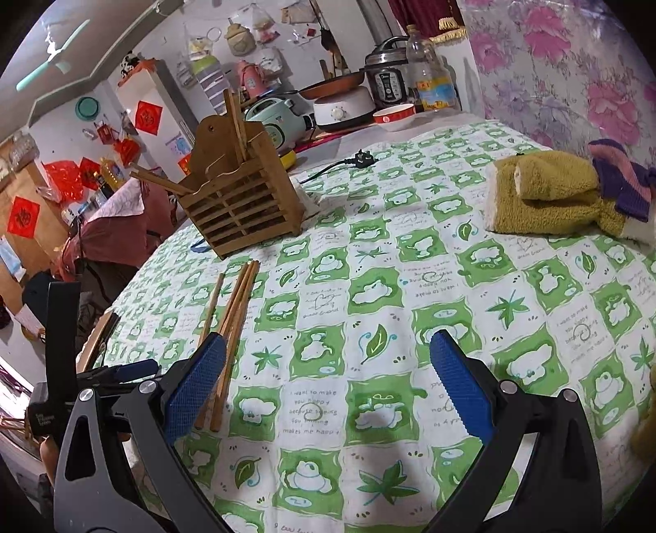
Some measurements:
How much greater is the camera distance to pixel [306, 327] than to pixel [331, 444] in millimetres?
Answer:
79mm.
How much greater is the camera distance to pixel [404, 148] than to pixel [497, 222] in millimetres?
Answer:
240mm.
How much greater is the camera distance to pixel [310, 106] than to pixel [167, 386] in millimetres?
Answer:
780mm.
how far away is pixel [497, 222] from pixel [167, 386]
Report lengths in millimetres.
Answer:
248mm.
